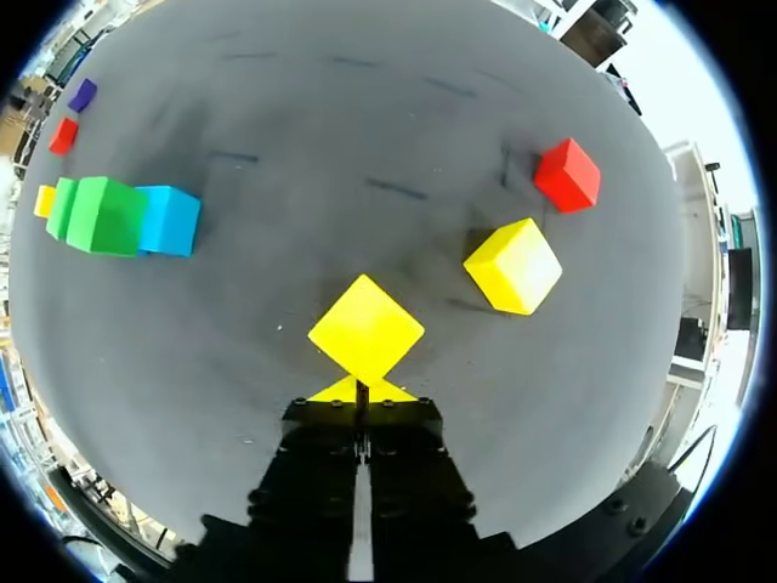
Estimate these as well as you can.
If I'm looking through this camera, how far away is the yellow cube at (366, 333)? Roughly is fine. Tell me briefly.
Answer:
It's about 8 centimetres away.
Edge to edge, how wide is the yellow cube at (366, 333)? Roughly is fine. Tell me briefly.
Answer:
Around 3 centimetres, I'd say.
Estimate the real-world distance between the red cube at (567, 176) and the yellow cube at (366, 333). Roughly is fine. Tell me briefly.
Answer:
Roughly 13 centimetres.
